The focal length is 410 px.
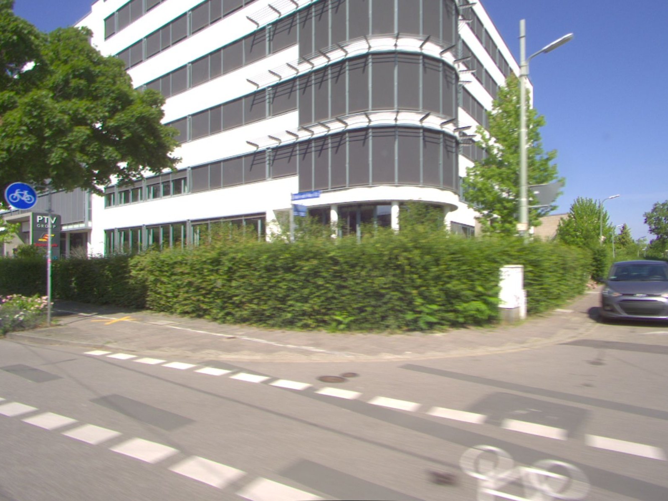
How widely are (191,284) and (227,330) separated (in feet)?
7.76

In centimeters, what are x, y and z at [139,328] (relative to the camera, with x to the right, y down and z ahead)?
(-442, 172, 945)

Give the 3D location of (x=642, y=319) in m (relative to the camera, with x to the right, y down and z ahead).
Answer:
(7.09, 1.52, 9.19)

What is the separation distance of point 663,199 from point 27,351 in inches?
3614

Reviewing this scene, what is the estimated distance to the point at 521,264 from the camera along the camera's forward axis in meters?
11.5

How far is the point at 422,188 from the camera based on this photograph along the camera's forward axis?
1823 centimetres

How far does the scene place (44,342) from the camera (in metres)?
8.28

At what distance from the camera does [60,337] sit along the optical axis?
8471mm

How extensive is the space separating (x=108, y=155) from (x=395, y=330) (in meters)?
9.92

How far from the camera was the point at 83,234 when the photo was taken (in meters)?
36.1

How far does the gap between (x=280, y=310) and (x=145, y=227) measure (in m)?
22.5

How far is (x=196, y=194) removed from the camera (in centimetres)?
2481

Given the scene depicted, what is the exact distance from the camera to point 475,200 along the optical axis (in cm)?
1669

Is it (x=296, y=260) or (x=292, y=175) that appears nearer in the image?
(x=296, y=260)

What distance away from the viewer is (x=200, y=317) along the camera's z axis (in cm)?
1088

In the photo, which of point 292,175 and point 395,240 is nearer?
point 395,240

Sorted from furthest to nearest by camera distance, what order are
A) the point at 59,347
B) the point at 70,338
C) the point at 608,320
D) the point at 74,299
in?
the point at 74,299
the point at 608,320
the point at 70,338
the point at 59,347

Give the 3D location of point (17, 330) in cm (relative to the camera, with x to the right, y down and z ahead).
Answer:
(-713, 173, 942)

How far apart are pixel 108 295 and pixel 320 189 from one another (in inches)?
375

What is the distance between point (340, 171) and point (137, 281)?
9.50 metres

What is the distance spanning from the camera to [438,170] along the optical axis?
62.4ft

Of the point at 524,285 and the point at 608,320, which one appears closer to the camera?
the point at 608,320

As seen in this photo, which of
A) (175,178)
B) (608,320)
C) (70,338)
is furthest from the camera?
(175,178)
